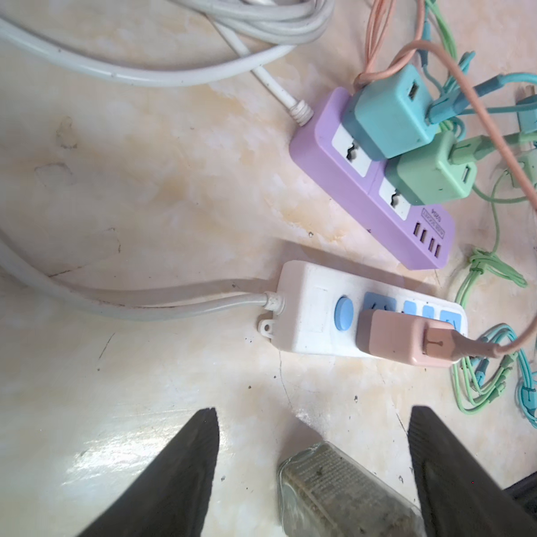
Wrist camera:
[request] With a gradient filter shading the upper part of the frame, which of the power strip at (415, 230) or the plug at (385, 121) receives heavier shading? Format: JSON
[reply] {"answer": "the plug"}
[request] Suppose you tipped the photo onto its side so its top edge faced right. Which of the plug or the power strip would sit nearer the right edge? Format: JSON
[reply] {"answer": "the plug"}
